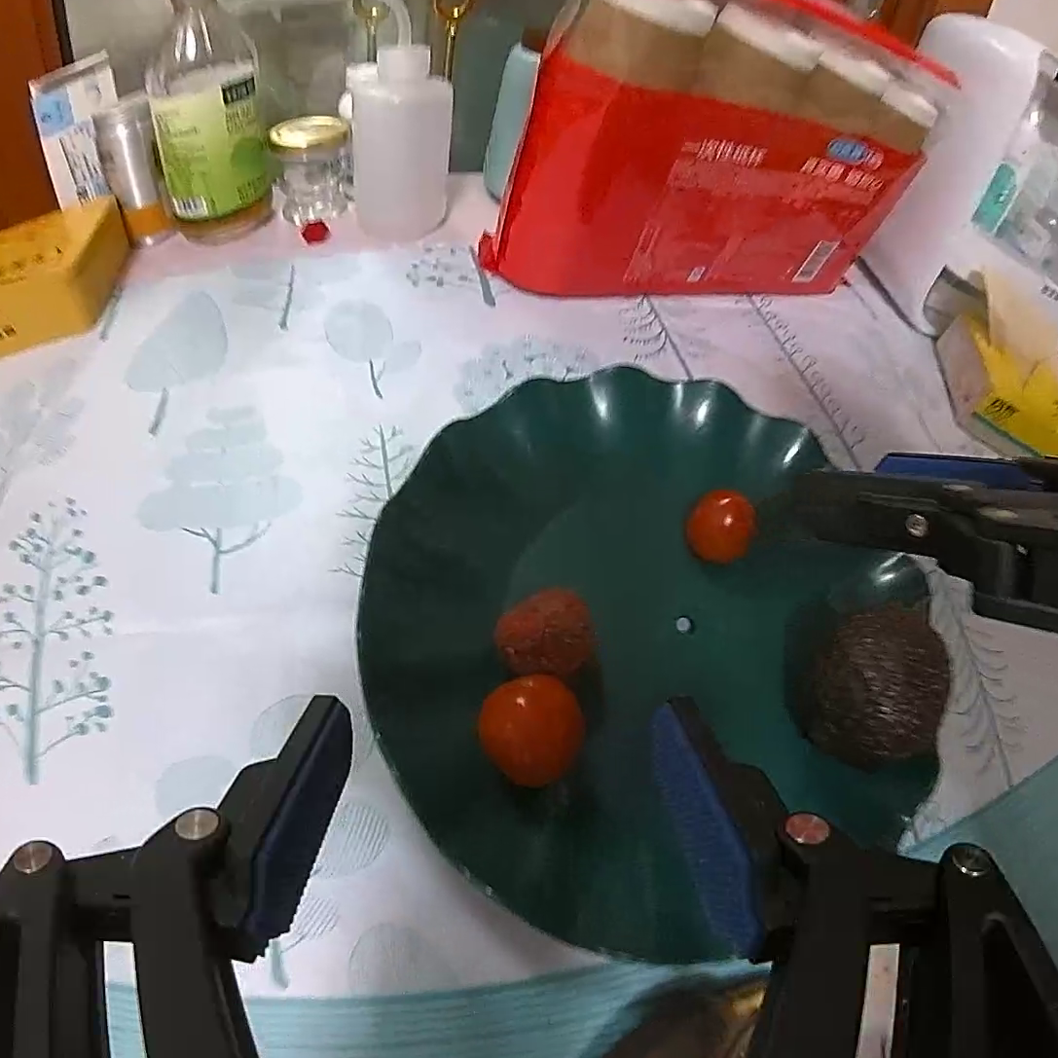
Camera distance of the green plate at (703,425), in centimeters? 26.1 cm
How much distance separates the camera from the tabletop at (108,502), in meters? 0.232 m
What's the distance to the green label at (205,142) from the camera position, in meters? 0.268 m
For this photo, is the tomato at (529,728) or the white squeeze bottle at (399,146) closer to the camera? The tomato
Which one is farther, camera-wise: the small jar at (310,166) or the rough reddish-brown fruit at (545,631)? The small jar
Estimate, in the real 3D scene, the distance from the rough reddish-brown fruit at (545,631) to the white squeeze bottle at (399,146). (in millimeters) 298 mm
